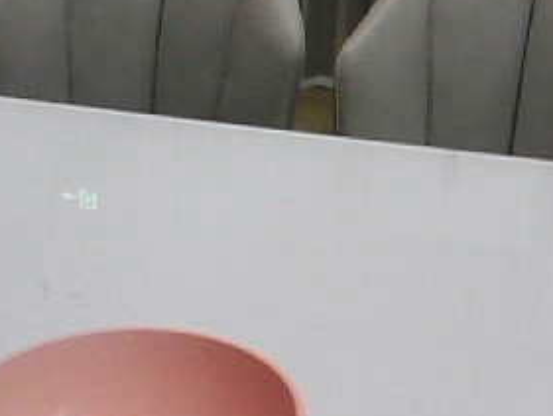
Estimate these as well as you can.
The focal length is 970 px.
Query: What's the z-distance of point (477,411) from the camera (inches)?
Result: 19.4 inches
Query: Which one's further back, point (270,296) or point (321,221)?
Result: point (321,221)
Query: From the camera, how far is point (128,190) (inches)?
Result: 30.5 inches
Query: Estimate how far from the lens point (406,22) is. [inches]
Result: 50.3 inches
